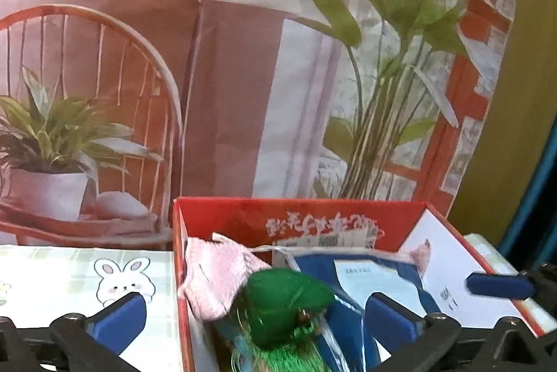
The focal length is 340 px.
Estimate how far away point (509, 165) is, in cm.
56.4
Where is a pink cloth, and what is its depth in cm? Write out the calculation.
Position in the image: (221, 265)
Edge pixels: (186, 248), (235, 294)
Apparent size = √((235 − 186)² + (294 − 248)²) = 67 px
Actual size ≈ 5.5 cm
Distance from the camera = focal length × actual size / apparent size = 340 × 5.5 / 67 = 27.9 cm
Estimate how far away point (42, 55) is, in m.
0.355
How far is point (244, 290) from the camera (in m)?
0.255
